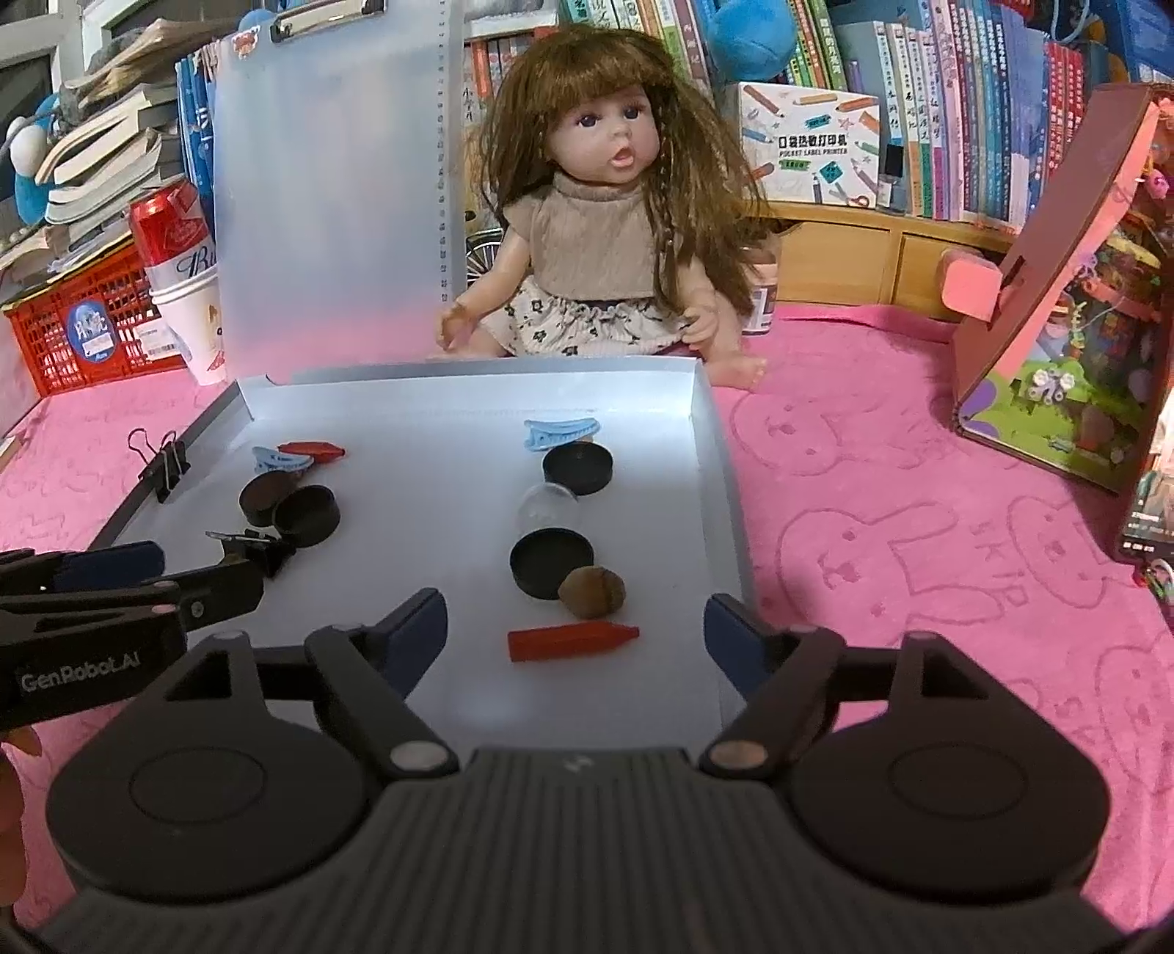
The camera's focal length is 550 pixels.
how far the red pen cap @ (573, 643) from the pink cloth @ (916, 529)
17.0 cm
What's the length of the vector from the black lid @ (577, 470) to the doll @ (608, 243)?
16.0 cm
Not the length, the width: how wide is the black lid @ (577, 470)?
3.4 cm
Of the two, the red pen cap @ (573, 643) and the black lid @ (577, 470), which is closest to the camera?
the red pen cap
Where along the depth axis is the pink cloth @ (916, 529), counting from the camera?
22.4 cm
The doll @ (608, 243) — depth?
32.8 cm
